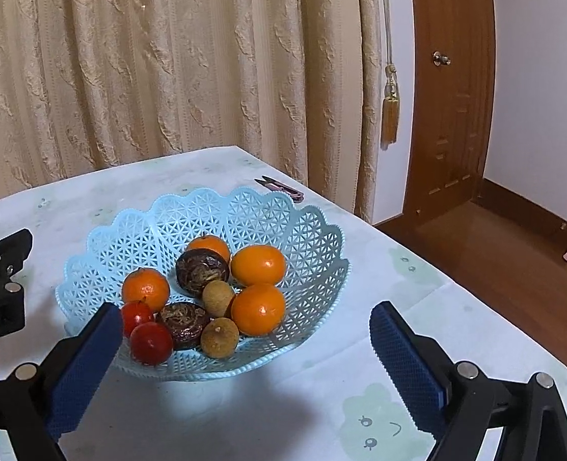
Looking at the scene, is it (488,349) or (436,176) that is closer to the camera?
(488,349)

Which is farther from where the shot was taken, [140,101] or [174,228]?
[140,101]

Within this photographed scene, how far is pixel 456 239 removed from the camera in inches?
65.82

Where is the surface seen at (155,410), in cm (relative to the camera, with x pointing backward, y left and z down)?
(-16.0, 7.6, 11.4)

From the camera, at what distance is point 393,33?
1.039m

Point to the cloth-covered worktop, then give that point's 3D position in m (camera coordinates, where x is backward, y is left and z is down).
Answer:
(258, 445), at (-0.144, 0.010, 0.120)

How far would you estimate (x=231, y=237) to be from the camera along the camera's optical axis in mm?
299

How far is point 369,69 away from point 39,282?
0.960 metres

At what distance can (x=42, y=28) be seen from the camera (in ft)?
1.455

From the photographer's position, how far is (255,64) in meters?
0.740

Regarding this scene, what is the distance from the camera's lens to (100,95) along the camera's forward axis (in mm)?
539

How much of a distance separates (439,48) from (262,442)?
167.3 centimetres

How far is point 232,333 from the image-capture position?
0.623 feet

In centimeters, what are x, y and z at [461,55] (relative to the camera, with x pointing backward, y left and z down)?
(-133.5, -103.0, -94.2)

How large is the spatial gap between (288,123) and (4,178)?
79.0cm

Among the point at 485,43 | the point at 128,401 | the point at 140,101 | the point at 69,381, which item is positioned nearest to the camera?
the point at 69,381

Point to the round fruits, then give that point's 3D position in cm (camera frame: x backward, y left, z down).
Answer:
(259, 309), at (-19.7, 1.5, 5.1)

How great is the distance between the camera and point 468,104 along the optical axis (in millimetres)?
1539

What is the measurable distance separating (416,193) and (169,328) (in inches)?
63.32
